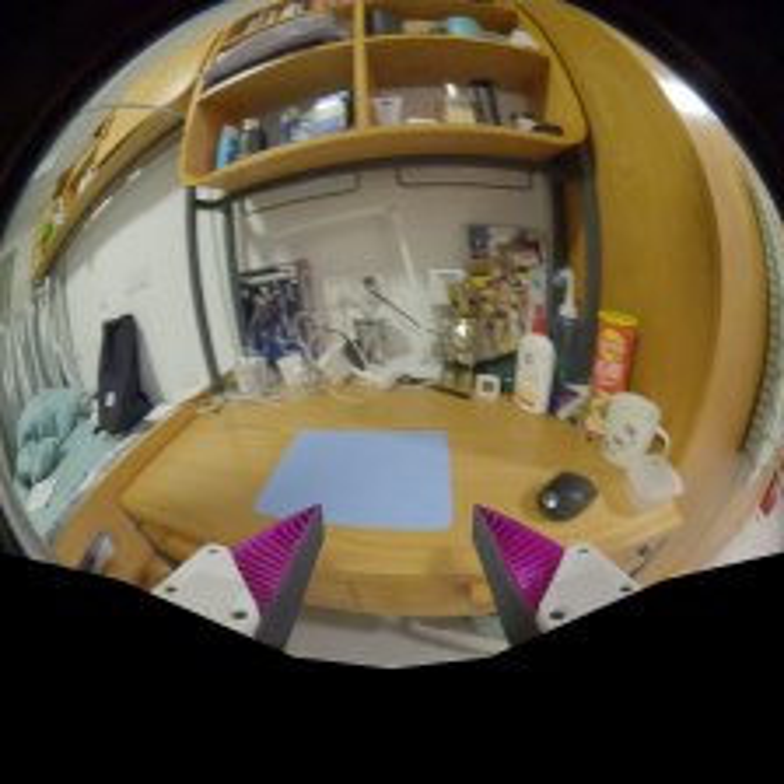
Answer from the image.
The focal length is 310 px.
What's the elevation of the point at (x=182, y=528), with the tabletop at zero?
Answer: Its height is 0.000 metres.
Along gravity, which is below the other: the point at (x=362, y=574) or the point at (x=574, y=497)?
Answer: The point at (x=362, y=574) is lower.
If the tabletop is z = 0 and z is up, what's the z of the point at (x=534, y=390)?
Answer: It's 0.050 metres up.
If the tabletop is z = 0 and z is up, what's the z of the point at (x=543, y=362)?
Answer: Its height is 0.105 metres.
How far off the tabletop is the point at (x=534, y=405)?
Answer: Its height is 0.020 metres.
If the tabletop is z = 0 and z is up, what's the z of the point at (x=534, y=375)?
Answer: Its height is 0.078 metres.
